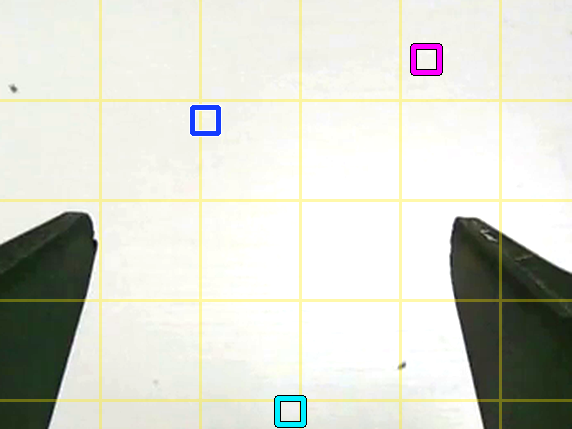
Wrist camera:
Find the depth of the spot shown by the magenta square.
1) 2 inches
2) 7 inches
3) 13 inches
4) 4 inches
3)
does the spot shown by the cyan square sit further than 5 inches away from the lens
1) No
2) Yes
2)
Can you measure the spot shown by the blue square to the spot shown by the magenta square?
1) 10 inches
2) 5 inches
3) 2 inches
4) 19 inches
2)
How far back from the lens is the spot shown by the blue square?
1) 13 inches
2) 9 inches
1)
